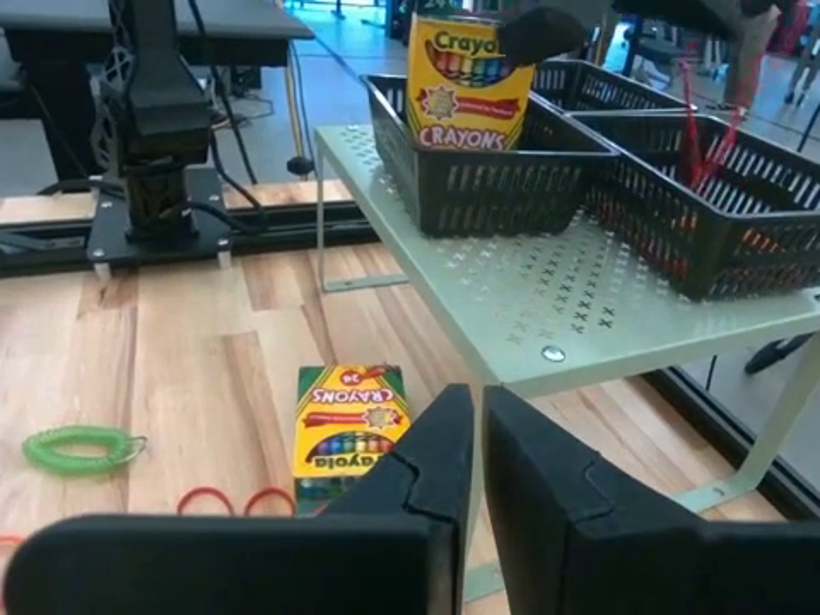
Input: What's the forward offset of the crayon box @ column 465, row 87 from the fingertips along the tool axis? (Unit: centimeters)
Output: approximately 26.0 centimeters
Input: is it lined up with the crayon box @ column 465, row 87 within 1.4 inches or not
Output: no
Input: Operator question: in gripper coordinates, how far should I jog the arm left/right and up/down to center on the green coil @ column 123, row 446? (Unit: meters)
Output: left 0.205 meters and down 0.146 meters
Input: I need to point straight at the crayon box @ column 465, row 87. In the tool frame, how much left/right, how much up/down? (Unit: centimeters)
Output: right 0.9 centimeters and up 6.5 centimeters
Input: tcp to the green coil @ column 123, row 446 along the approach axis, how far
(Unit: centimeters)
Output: approximately 19.8 centimeters
